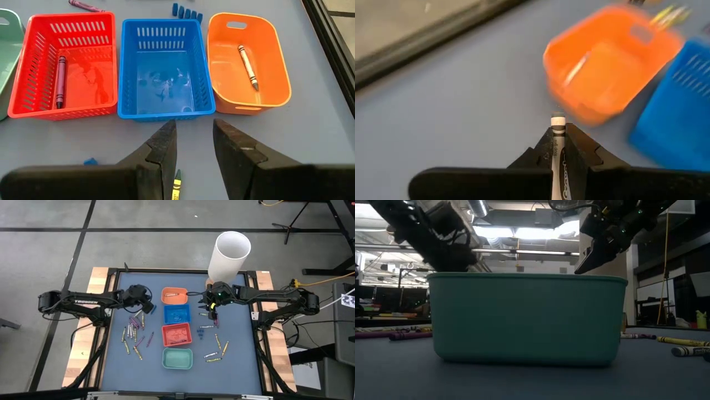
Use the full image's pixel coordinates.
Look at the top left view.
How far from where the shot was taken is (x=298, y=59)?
0.334 meters

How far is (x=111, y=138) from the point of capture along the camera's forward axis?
0.242 meters

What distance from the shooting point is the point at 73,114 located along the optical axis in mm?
217

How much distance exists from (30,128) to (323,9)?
56.9 centimetres

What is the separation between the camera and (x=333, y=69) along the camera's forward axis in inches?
12.87

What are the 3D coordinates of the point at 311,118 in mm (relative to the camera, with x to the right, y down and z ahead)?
(212, 28, 282)

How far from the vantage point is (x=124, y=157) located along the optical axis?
233mm

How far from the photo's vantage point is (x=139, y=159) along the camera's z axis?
2.45 inches

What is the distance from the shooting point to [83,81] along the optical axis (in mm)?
272

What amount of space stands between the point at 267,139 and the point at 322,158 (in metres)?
0.080

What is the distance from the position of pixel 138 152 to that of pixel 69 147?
0.211m

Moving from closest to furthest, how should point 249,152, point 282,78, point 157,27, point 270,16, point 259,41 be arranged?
point 249,152 < point 282,78 < point 157,27 < point 259,41 < point 270,16

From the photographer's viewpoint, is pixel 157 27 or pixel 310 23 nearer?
pixel 157 27

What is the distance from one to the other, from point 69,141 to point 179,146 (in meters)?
0.145

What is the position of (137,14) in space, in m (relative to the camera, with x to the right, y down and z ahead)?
(-0.077, -0.165, 0.345)

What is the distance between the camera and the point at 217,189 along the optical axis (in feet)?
0.744

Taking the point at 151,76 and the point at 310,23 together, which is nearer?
the point at 151,76
